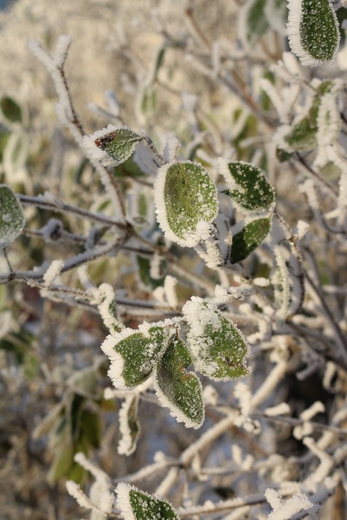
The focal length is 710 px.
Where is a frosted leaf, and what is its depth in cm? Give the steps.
Position in the image: (179, 385)
Edges: (170, 337), (191, 426)
Span in pixels = √((191 − 170)² + (426 − 337)²) = 91 px
Real span ≈ 4.0 cm
Distance from the camera = focal length × real span ÷ span in pixels = 710 × 4.0 ÷ 91 = 31.2 cm
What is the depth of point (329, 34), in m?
0.324
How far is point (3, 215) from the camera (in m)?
0.369
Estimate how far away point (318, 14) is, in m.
0.321
